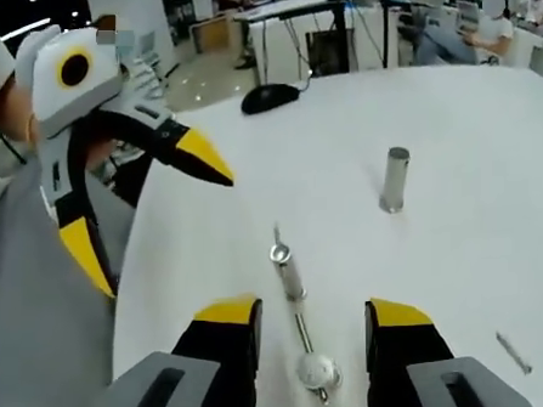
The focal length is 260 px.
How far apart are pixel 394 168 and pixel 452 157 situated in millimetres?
144

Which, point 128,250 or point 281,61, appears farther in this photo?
point 281,61

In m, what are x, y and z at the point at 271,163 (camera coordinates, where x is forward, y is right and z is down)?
(0.328, 0.000, -0.051)

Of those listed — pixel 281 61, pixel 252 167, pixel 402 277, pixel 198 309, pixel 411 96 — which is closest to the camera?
pixel 402 277

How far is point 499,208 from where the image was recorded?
197 mm

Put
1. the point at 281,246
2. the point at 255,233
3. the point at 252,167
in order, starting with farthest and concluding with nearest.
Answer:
the point at 252,167 > the point at 255,233 > the point at 281,246

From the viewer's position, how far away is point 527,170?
215 millimetres

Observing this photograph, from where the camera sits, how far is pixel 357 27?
5.046 feet

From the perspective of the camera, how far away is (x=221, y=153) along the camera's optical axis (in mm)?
369

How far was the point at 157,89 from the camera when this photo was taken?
38.68 inches

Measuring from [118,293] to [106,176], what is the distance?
2.627 ft

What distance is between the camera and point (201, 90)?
9.519ft

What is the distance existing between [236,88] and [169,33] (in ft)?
7.986

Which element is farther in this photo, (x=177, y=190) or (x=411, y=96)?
(x=411, y=96)

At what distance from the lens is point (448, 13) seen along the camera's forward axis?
2.037 m

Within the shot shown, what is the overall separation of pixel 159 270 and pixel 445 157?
1.180ft

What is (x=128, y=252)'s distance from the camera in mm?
270

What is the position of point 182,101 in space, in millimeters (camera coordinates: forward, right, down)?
(2769, -1086, -1183)

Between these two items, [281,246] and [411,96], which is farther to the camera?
[411,96]

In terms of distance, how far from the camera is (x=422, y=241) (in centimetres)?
20.3

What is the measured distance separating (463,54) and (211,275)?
7.158 feet

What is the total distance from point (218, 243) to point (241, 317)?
16.6 centimetres

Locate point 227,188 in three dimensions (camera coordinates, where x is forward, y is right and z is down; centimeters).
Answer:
(31.0, -5.3, -1.7)
